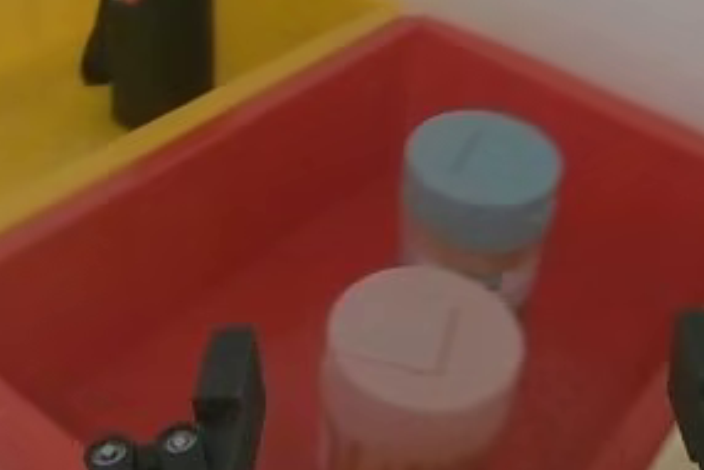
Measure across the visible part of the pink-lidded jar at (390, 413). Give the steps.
True size ≈ 4.6 cm
Opposite edges: (323, 413), (508, 413)
Size in pixels = 508 − 323 = 185 px
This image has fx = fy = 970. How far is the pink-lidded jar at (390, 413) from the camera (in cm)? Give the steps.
Distance from the camera = focal length × true size / size in pixels = 970 × 4.6 / 185 = 24.1 cm
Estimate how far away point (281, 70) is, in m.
0.358
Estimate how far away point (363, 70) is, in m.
0.376
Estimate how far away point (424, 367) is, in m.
0.233
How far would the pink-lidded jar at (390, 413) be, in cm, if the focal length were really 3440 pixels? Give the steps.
Distance from the camera = focal length × true size / size in pixels = 3440 × 4.6 / 185 = 85.5 cm
